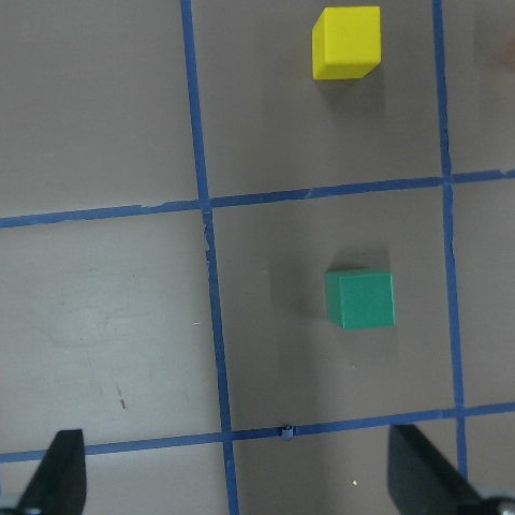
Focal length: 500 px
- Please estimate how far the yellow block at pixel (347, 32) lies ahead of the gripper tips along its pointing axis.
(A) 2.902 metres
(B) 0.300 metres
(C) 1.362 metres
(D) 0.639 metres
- B
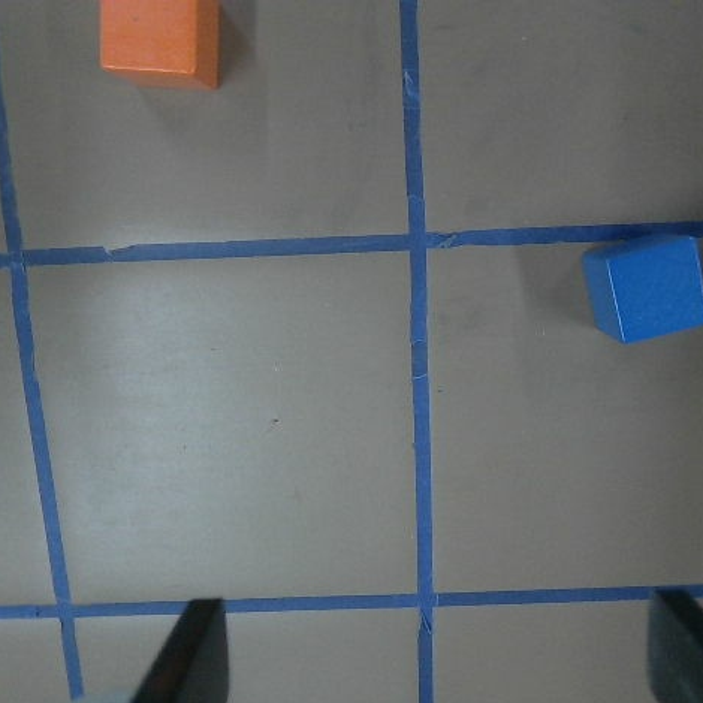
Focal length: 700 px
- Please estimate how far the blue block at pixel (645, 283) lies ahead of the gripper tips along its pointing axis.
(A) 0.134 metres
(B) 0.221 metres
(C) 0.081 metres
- B
